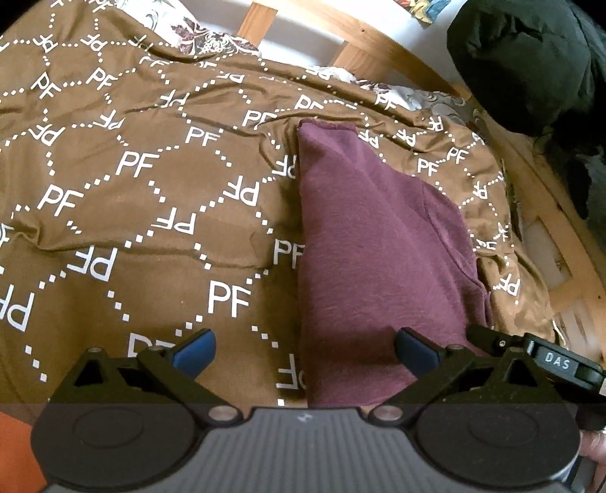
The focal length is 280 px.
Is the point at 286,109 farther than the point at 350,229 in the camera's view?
Yes

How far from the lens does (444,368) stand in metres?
0.079

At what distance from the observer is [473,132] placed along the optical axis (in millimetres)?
383

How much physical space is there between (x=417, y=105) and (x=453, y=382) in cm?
50.3

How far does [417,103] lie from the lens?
0.427 metres

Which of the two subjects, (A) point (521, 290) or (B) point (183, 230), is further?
(A) point (521, 290)

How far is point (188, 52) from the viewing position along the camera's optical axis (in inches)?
11.59

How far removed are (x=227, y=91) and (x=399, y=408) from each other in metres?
0.318

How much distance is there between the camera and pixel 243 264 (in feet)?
0.681

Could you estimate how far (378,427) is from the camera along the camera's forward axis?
0.054m

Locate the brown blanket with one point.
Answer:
(133, 212)

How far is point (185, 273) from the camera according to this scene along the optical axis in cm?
17.9

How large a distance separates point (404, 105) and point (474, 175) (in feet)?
0.578

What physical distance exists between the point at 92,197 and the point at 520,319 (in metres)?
0.474

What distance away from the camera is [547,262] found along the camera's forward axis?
1.356ft

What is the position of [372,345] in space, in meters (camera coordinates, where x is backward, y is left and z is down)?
(-0.143, -0.036, 0.044)

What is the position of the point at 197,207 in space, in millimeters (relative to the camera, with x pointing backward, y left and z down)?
(-208, 86, -44)

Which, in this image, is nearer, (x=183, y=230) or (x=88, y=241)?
(x=88, y=241)
